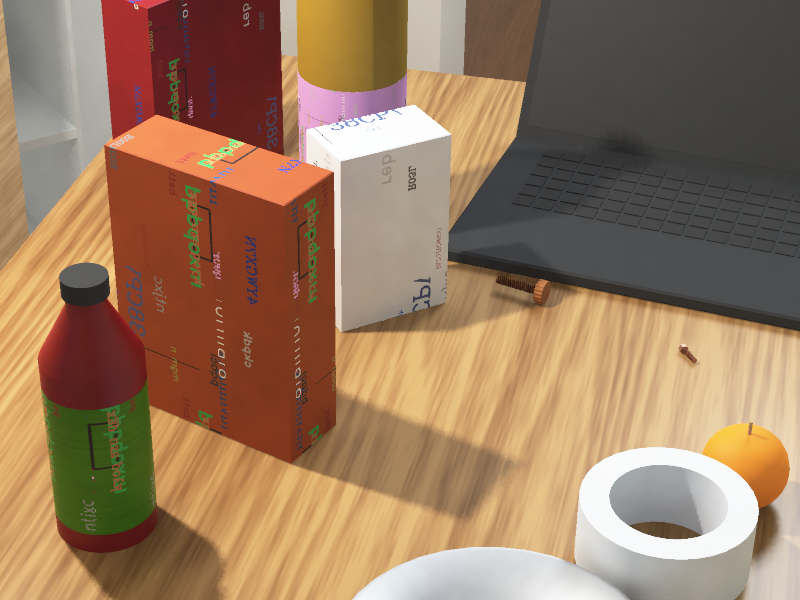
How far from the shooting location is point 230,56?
5.030 feet

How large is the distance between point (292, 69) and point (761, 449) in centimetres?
78.0

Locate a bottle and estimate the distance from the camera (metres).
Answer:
(97, 419), 1.111 metres

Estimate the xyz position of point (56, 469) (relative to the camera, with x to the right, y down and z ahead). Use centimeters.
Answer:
(-22.0, 10.9, 114.6)

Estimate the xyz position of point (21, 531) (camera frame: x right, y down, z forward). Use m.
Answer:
(-0.251, 0.154, 1.186)

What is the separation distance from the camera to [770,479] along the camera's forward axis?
1183 millimetres

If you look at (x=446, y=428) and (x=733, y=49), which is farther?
(x=733, y=49)

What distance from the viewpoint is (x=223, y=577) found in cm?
114.9

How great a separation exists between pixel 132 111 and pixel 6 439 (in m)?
0.353

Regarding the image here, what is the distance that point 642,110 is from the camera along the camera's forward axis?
1.623 meters

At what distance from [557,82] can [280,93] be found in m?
0.256

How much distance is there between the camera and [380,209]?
4.436 ft

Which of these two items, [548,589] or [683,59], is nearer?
[548,589]

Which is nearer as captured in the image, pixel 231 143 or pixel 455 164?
pixel 231 143

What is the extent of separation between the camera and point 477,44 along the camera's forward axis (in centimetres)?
332.9

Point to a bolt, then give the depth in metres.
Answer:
(536, 290), 1.422 metres

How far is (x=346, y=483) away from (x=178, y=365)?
149 millimetres

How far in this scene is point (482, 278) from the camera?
1464mm

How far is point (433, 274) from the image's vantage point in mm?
1410
